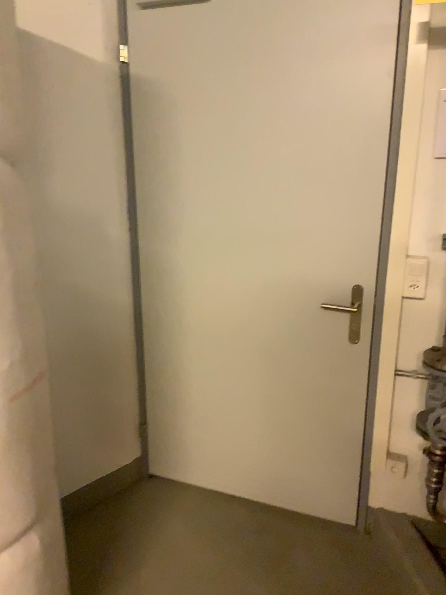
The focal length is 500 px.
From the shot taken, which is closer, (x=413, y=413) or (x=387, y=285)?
(x=387, y=285)

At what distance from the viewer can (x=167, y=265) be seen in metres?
2.10

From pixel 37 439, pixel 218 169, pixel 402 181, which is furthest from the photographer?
pixel 218 169

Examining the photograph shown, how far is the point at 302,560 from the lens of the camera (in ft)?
6.36

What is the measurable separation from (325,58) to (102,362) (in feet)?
4.83

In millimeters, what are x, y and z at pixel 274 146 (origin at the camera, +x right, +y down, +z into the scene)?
(190, -526, 1806)

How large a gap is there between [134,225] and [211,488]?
1256 millimetres

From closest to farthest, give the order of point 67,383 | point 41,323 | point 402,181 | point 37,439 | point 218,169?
point 37,439 < point 402,181 < point 41,323 < point 218,169 < point 67,383

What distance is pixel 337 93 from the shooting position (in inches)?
66.2

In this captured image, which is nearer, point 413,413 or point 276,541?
point 413,413

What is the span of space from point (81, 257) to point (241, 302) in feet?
2.18

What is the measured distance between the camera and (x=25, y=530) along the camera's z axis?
126 centimetres

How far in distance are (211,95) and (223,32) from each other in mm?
213

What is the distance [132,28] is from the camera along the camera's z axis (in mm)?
1896

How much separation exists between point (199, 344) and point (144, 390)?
396mm

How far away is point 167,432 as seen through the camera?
7.64 ft

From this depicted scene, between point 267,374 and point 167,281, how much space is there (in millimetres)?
575

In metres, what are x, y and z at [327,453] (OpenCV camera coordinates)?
(0.44, 0.67, 2.05)

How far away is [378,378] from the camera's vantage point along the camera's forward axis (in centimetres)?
186

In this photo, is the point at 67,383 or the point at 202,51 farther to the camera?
the point at 67,383

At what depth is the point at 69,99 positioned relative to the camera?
1.81 metres

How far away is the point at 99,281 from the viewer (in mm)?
2061

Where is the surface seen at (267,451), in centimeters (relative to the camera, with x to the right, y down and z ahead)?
(20, 69, 215)
